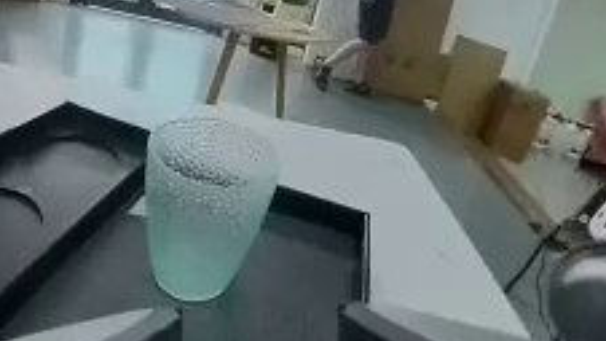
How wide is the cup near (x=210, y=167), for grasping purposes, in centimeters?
roughly 6.7 cm
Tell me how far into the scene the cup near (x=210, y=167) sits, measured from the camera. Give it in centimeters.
roughly 22.4 cm
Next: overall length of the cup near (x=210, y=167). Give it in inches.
roughly 4.4 in
